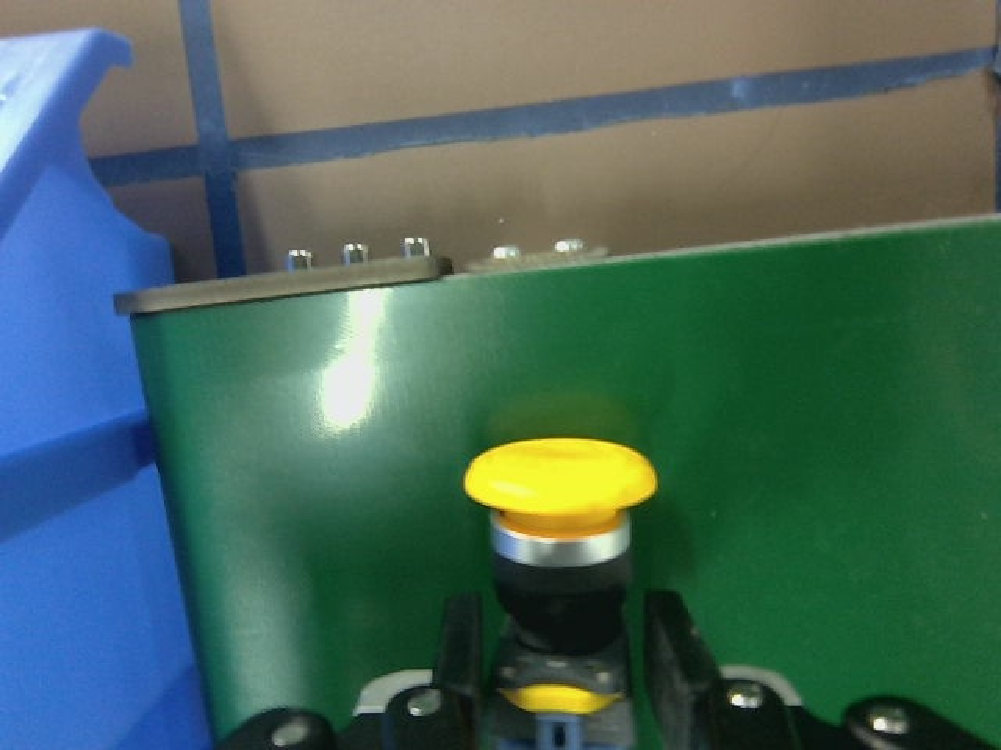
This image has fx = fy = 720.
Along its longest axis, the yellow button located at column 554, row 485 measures 3.9 cm.
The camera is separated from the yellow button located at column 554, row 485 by 14.0 cm.
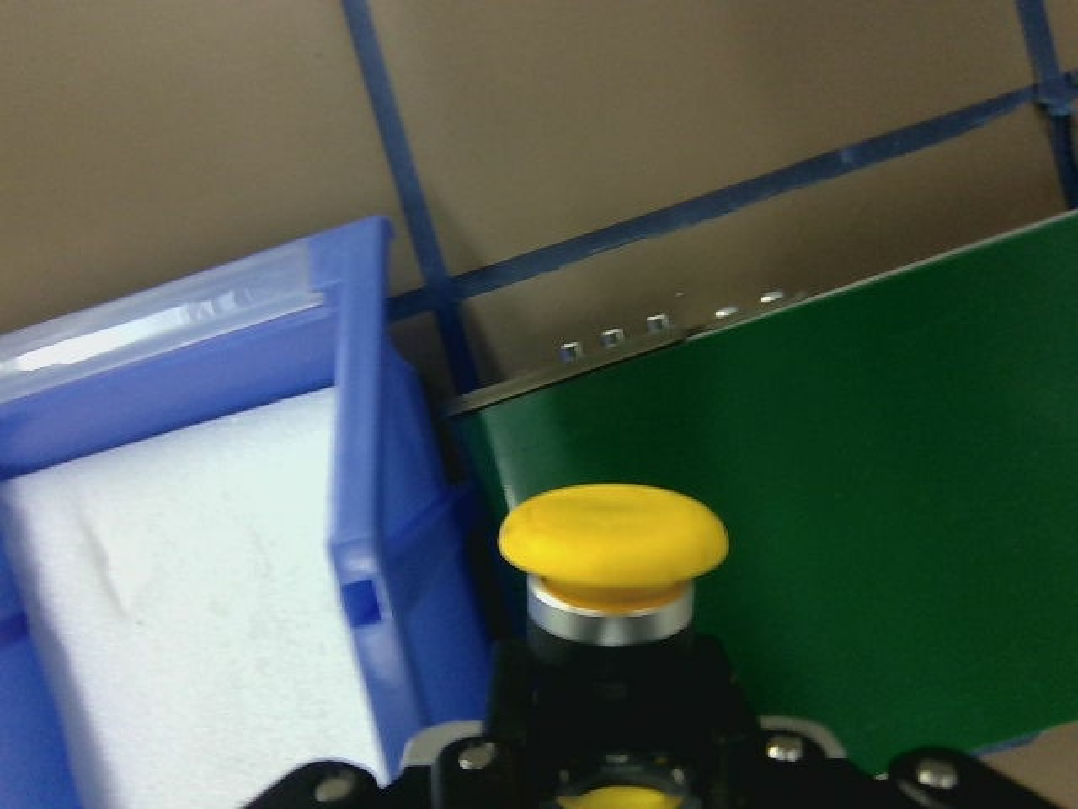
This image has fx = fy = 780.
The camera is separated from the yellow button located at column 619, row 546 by 13.9 cm.
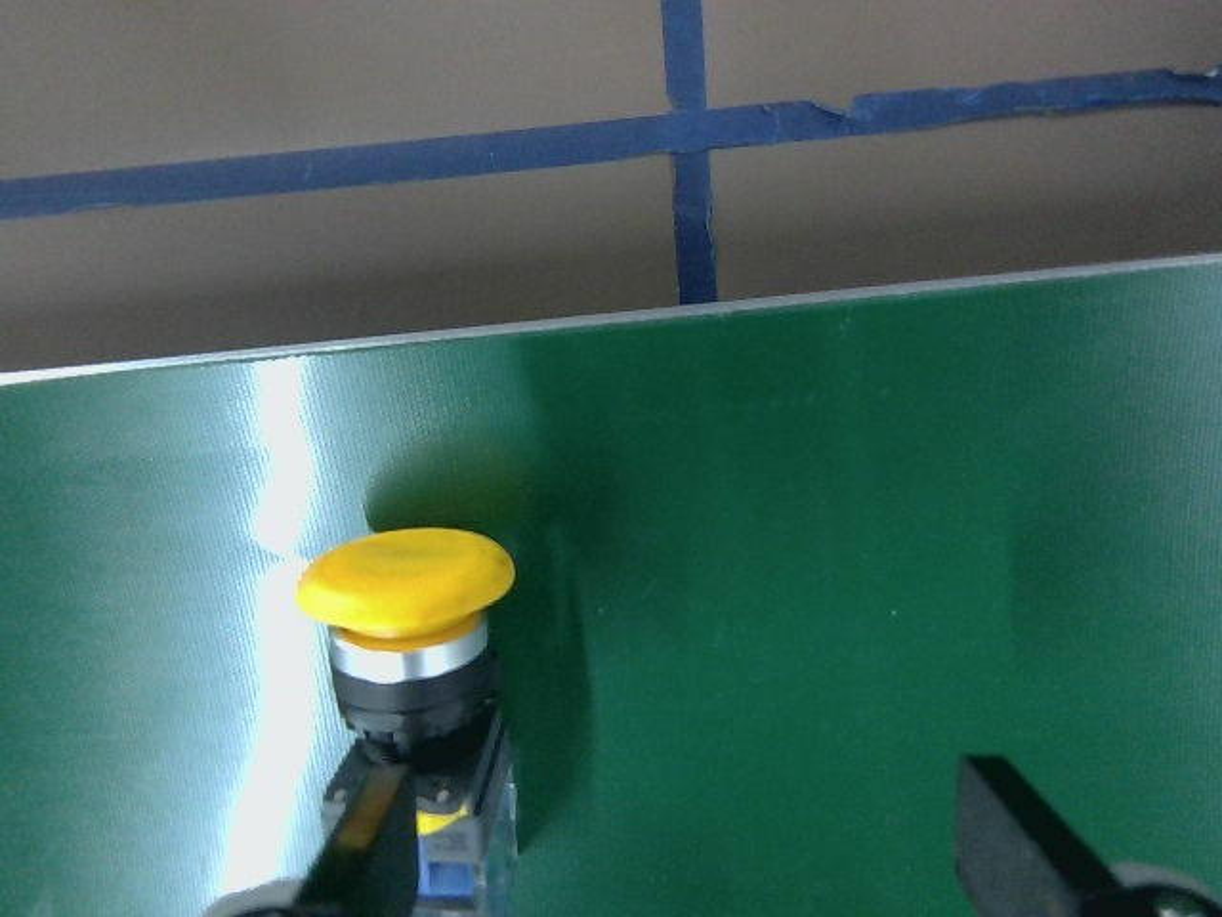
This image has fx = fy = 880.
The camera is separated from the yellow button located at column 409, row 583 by 15.9 cm.
